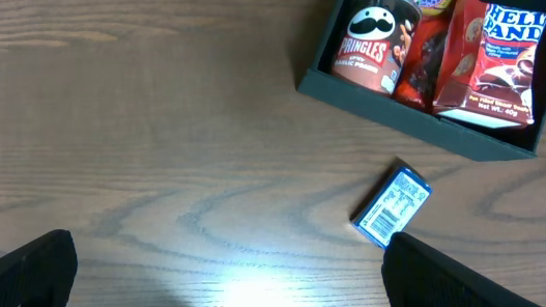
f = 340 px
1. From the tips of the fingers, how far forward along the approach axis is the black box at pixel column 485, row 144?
18.1 centimetres.
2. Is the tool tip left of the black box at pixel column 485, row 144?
Yes.
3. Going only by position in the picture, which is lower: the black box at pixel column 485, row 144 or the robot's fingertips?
The robot's fingertips.
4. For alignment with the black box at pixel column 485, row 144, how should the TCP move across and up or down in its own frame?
22.3 centimetres right / 6.6 centimetres down.
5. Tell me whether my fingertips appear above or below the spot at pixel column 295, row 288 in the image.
Above.
